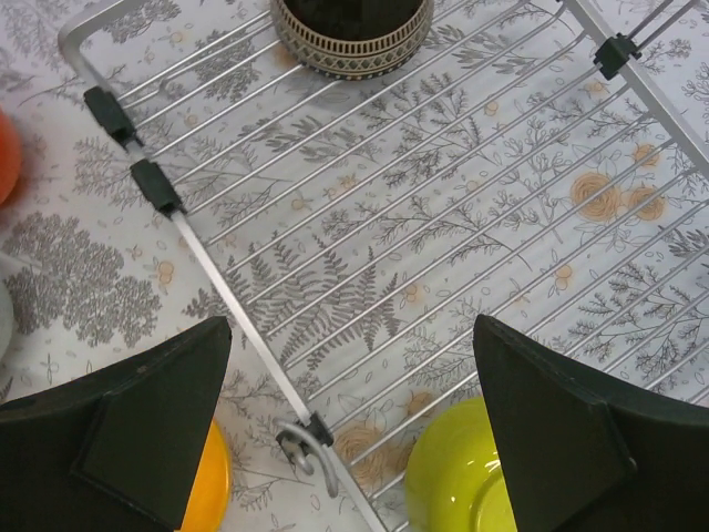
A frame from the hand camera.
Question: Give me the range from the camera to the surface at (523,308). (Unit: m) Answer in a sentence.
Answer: The z-distance from the camera to the surface at (523,308) is 0.322 m.

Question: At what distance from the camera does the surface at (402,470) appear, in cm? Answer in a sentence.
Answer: Relative to the camera, the surface at (402,470) sits at a depth of 30.5 cm.

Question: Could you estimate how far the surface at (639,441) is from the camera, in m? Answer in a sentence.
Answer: In this image, the depth of the surface at (639,441) is roughly 0.063 m.

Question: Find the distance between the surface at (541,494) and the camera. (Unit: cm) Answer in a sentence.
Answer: Seen from the camera, the surface at (541,494) lies at a depth of 9.6 cm.

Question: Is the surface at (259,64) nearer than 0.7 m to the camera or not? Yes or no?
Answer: Yes

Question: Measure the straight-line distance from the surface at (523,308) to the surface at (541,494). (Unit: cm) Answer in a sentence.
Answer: The real-world distance between the surface at (523,308) and the surface at (541,494) is approximately 24.2 cm.

